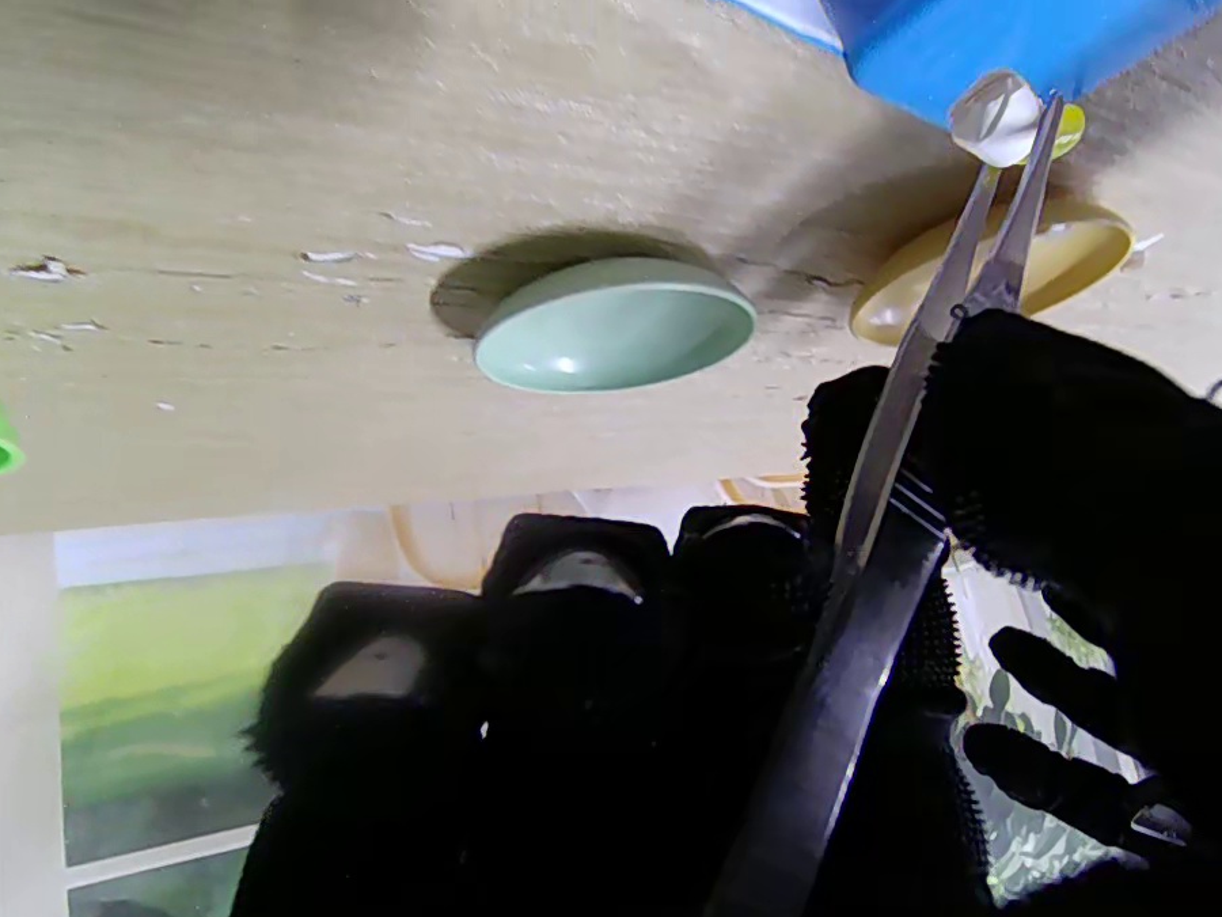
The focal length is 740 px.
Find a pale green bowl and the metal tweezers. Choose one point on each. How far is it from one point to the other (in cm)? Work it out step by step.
Pale green bowl: pixel (623, 322), depth: about 27.8 cm
Metal tweezers: pixel (890, 526), depth: about 8.7 cm
Difference across the image: about 8.6 cm
Depth difference = 27.8 - 8.7 = 19.1 cm
Total distance = sqrt(difference across the image^2 + depth difference^2) = sqrt(8.6^2 + 19.1^2) = 20.9 cm
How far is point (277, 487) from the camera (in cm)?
44.3
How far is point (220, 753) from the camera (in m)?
0.494
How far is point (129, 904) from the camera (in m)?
0.455
